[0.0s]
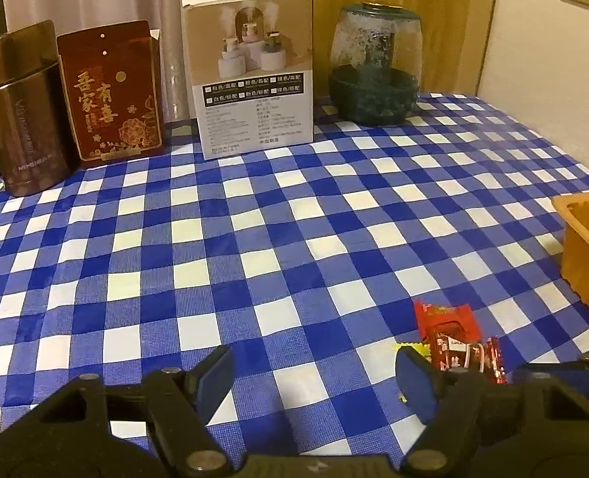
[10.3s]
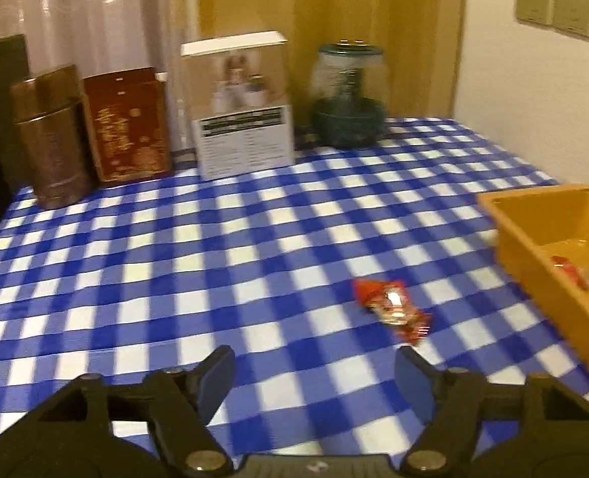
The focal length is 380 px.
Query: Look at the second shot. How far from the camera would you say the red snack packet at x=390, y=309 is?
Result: I'd estimate 28.6 cm.
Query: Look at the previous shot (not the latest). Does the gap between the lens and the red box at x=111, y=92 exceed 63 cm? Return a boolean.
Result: False
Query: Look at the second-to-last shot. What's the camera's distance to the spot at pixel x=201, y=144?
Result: 45.0 cm.
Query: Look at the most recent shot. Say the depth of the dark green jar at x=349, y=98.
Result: Estimated at 53.4 cm.
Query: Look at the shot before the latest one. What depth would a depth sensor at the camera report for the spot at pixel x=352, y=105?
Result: Somewhere near 47.4 cm.
